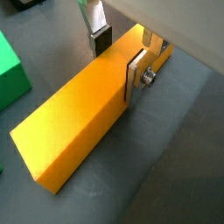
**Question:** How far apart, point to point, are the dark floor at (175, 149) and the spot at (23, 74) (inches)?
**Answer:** roughly 6.5 inches

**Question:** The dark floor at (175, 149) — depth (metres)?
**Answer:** Around 0.121 metres.

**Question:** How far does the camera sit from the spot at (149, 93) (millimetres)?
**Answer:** I'd say 167 millimetres.

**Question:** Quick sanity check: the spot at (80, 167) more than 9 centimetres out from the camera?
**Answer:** yes

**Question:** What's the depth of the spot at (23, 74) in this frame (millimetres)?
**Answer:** That's 147 millimetres.

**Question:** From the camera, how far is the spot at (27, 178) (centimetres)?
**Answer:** About 12.1 centimetres.

